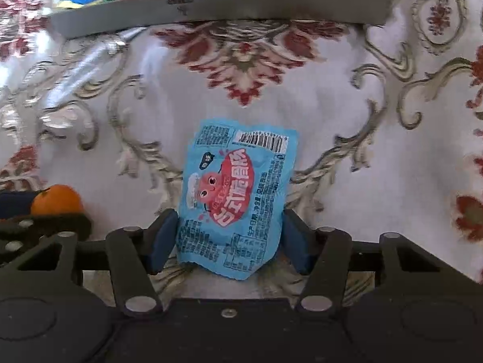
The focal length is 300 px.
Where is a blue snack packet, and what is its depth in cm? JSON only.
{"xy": [238, 170], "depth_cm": 14.9}
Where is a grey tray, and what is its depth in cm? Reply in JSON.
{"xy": [362, 3], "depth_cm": 21.2}
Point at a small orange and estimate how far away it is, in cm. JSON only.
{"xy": [60, 199], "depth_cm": 16.3}
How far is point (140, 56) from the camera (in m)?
0.238
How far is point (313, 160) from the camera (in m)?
0.187
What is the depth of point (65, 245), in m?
0.077
